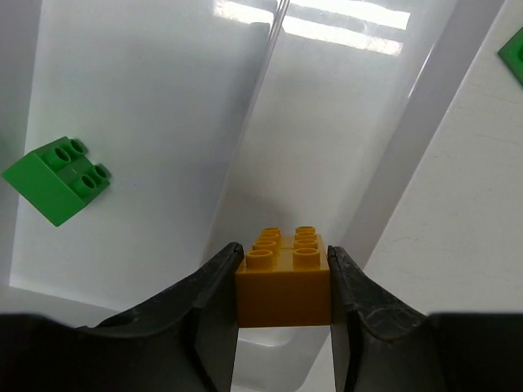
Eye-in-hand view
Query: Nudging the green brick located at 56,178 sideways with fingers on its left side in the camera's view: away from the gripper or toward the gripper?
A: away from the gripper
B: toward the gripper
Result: B
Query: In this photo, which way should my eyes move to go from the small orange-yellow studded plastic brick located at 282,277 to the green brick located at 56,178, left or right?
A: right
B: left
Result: B
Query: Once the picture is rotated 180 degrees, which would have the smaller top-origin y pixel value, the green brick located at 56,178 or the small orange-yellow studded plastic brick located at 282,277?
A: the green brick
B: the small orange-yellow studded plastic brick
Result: B
